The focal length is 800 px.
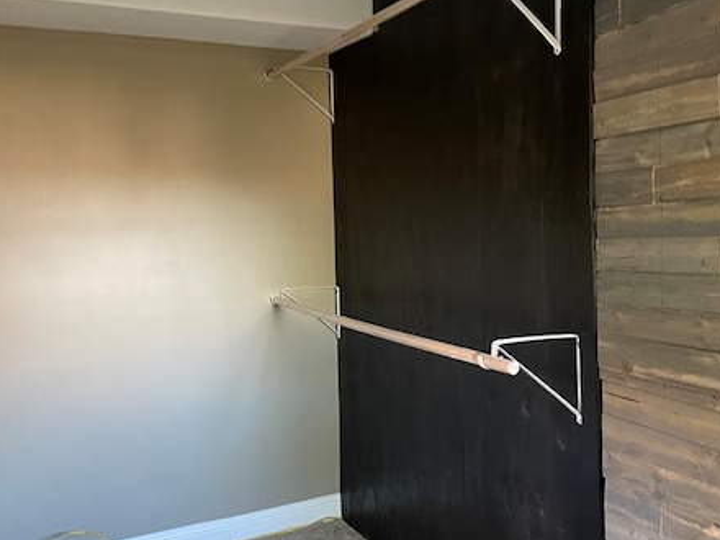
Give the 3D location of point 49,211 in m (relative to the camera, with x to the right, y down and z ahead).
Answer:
(-1.15, -0.22, 3.04)

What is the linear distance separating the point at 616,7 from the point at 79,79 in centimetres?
207

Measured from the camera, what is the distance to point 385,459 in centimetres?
310

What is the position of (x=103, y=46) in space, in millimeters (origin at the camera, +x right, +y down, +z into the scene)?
(-971, -851, 3070)

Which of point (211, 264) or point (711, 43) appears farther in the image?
point (211, 264)

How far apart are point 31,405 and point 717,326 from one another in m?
2.45

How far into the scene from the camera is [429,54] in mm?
2597

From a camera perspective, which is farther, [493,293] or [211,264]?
[211,264]

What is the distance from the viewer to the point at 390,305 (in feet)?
9.67

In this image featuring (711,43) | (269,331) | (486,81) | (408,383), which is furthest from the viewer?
(269,331)

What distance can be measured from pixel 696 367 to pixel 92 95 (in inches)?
94.4

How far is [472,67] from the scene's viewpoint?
7.77ft

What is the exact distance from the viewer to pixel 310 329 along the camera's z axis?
137 inches

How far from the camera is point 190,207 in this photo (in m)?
3.24

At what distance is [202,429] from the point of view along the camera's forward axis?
3315 mm

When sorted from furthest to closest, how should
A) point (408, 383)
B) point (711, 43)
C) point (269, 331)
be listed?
point (269, 331) → point (408, 383) → point (711, 43)

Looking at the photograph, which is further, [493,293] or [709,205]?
[493,293]

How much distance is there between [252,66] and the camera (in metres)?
3.30

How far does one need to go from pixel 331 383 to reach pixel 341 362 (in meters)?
0.11

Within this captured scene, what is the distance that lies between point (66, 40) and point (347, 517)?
2236mm

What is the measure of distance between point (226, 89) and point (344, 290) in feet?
3.15

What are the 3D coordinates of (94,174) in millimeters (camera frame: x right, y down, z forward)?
(-1006, -365, 3090)

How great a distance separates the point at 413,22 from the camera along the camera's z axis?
2.68 metres
